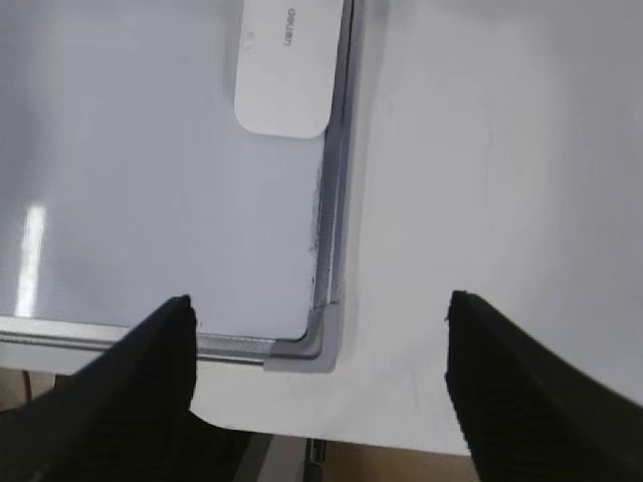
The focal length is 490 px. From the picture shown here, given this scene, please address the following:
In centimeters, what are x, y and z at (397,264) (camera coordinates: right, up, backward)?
(5.2, -2.9, -34.5)

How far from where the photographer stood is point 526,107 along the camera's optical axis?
1.116 feet

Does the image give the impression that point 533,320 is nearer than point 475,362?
No

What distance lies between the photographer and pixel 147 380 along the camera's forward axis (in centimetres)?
9.1

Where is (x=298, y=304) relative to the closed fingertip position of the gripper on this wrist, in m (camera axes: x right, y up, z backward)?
(-0.016, -0.032, -0.225)

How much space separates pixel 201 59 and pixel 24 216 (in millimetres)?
169

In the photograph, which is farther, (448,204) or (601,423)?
(448,204)

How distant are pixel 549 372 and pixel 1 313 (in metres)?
0.382

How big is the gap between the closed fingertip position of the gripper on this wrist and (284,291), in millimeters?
229

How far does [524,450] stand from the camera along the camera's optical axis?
8.1 centimetres

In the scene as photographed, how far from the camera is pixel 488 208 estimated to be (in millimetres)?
342

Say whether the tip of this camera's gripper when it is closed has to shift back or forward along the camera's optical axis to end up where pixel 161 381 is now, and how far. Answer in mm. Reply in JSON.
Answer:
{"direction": "back", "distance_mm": 23}

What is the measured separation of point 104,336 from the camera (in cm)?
34.7

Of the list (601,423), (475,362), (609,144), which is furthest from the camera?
(609,144)

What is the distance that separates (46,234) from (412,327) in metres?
0.267

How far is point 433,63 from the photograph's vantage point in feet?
1.128

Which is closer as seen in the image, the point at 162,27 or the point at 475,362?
the point at 475,362

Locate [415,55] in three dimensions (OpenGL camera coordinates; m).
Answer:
(0.064, 0.116, -0.345)

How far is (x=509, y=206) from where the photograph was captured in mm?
341

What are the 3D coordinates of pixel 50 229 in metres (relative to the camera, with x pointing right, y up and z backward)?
(-0.194, -0.005, -0.354)

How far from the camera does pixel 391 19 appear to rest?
34.5 cm

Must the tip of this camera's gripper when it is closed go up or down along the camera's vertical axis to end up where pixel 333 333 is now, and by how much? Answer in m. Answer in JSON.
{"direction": "down", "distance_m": 0.050}

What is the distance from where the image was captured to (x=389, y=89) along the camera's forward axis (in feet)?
1.133

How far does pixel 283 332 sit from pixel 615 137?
0.864 feet

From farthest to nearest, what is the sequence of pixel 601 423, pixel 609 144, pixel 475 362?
pixel 609 144
pixel 475 362
pixel 601 423
